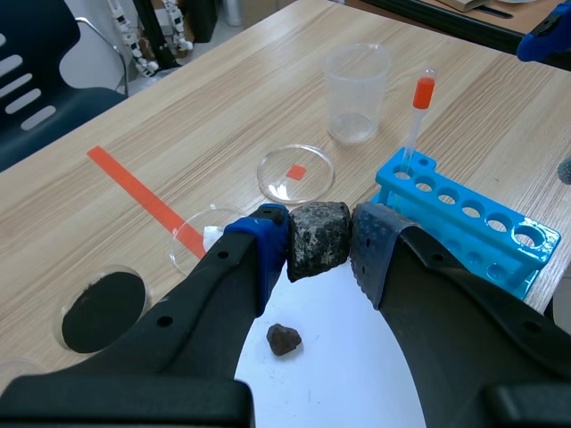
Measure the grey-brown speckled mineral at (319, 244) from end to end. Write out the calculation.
Actual span ≈ 2.9 cm
Edge pixels: (319, 202), (319, 273)
Apparent span = 273 − 202 = 71 px
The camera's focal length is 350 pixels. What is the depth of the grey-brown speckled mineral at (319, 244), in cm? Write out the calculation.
Distance from the camera = focal length × actual span ÷ apparent span = 350 × 2.9 ÷ 71 = 14.3 cm
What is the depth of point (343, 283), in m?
0.337
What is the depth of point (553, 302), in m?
0.330
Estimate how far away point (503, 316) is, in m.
0.074
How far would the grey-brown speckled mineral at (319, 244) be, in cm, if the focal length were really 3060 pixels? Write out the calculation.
Distance from the camera = focal length × actual span ÷ apparent span = 3060 × 2.9 ÷ 71 = 125.0 cm
